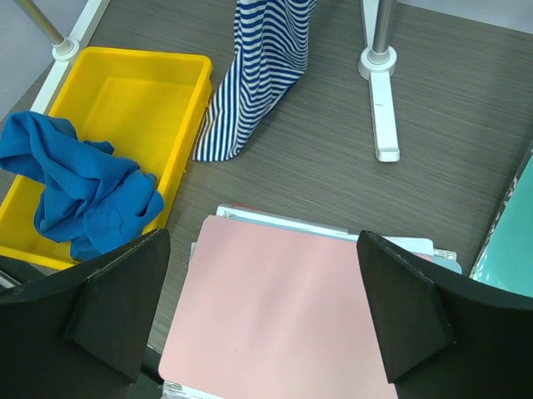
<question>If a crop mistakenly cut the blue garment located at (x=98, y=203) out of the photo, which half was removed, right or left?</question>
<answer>left</answer>
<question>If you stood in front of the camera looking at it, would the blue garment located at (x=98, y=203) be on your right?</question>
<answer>yes</answer>
